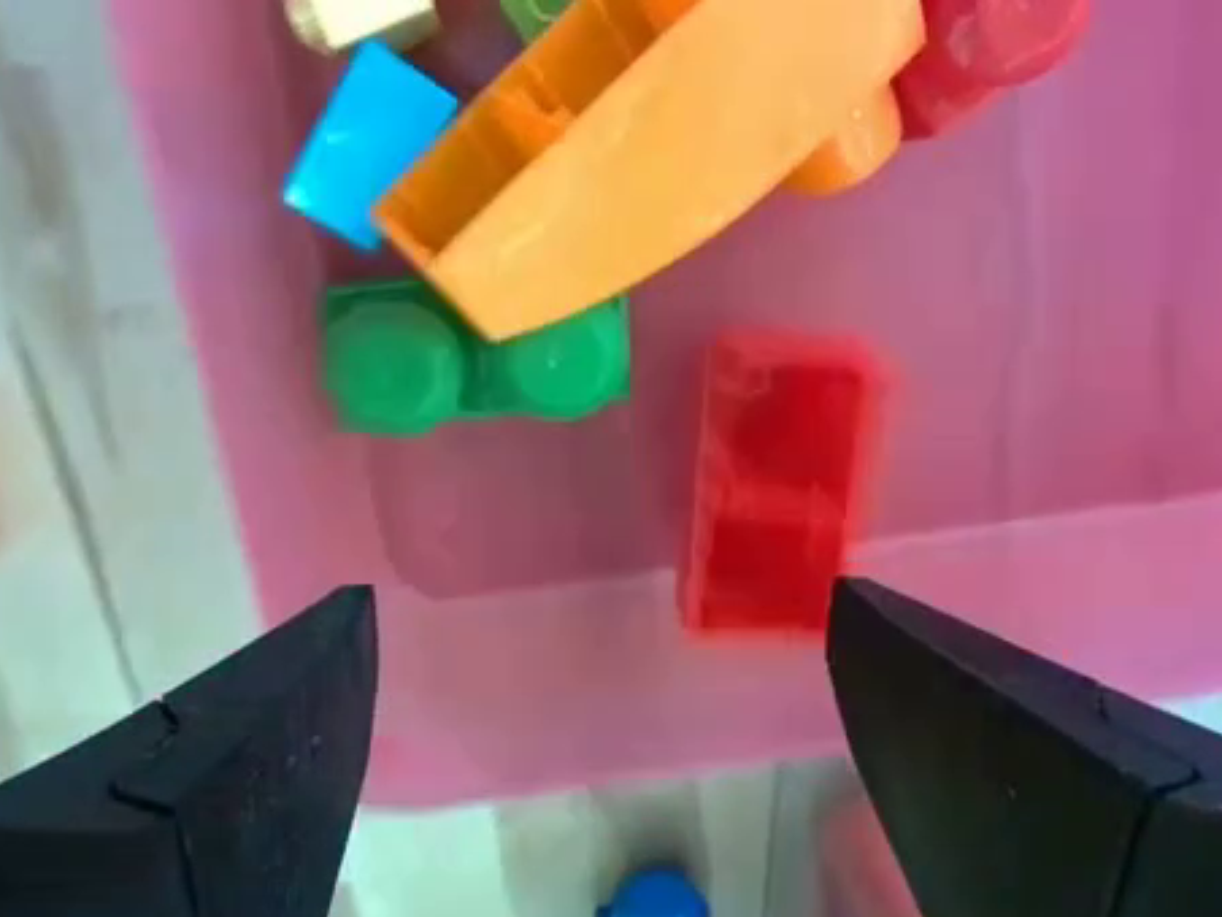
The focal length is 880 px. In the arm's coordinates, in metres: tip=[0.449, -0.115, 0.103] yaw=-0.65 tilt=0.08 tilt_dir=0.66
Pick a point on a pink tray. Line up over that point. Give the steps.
Pink tray: pixel (1112, 269)
Going straight down, the gripper lands at: (576, 437)
Offset right in the picture ≈ 0.126 m
Offset up in the picture ≈ 0.041 m
Picture right, in the arm's axes = (cos(yaw), sin(yaw)) = (cos(-0.65), sin(-0.65)) = (0.796, -0.605)
Picture up, in the arm's axes = (-sin(yaw), cos(yaw)) = (0.605, 0.796)
Move = offset right * picture right + offset up * picture up = 0.126 * (0.796, -0.605) + 0.041 * (0.605, 0.796) = (0.125, -0.044) m
New position = tip + move = (0.449, -0.115) + (0.125, -0.044) = (0.574, -0.159) m
Length of the move = sqrt(0.125^2 + (-0.044)^2) = 0.133 m
Lined up before the move (within 0.02 m)? 0.133 >= 0.02, so no
